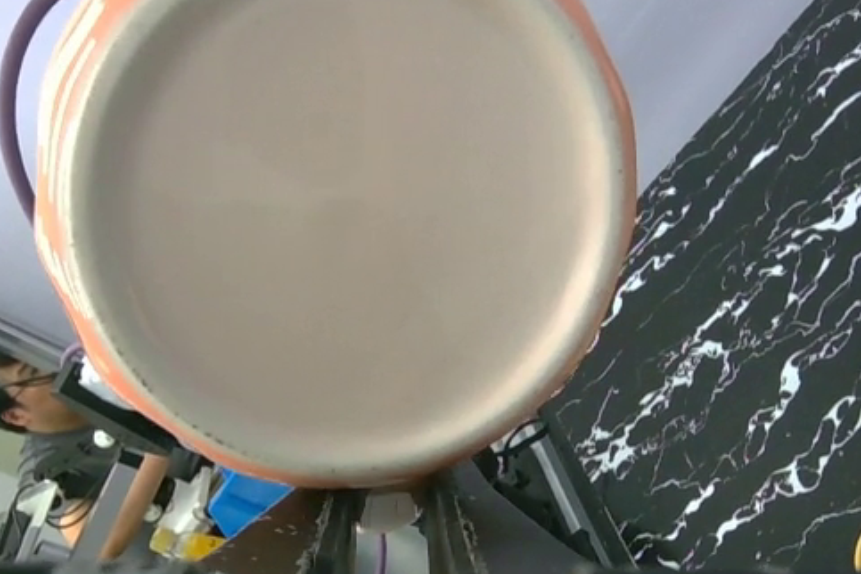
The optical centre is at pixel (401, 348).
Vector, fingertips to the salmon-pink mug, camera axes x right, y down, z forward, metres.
(-0.006, -0.043, -0.066)

